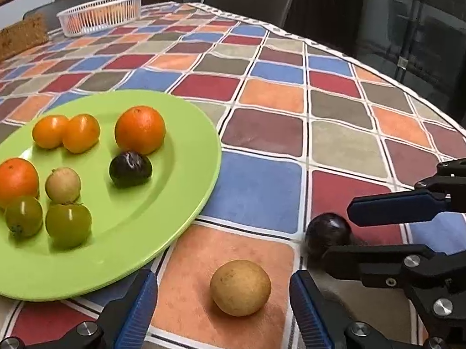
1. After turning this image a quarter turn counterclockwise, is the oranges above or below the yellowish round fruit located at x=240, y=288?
below
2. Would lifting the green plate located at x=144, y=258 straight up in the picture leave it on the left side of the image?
yes
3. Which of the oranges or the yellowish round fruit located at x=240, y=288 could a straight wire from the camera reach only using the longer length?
the oranges
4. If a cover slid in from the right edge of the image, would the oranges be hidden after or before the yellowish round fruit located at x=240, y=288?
after
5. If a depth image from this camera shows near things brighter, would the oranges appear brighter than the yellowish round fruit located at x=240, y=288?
no
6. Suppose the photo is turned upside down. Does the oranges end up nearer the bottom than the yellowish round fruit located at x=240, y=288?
yes
